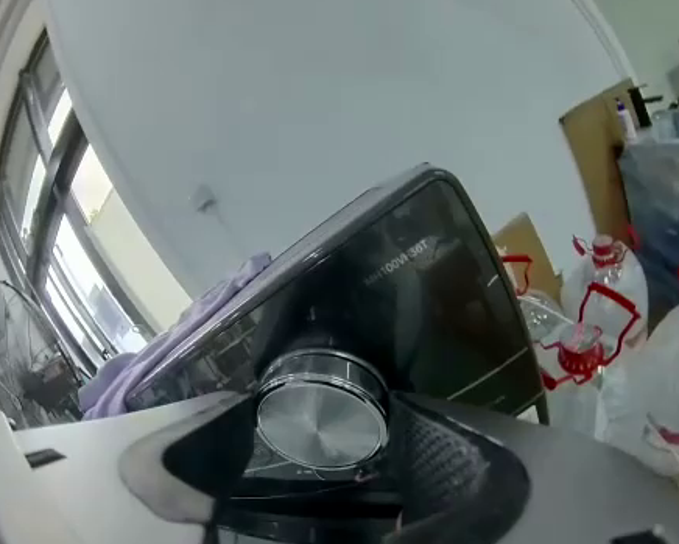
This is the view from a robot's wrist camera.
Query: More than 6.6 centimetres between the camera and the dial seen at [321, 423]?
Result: Yes.
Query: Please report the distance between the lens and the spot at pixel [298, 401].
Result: 8.2 centimetres.
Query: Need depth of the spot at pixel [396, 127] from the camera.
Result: 69.4 centimetres.
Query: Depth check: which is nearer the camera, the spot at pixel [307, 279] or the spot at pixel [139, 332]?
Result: The spot at pixel [307, 279].
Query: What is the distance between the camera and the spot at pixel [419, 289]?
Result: 10.0 centimetres.
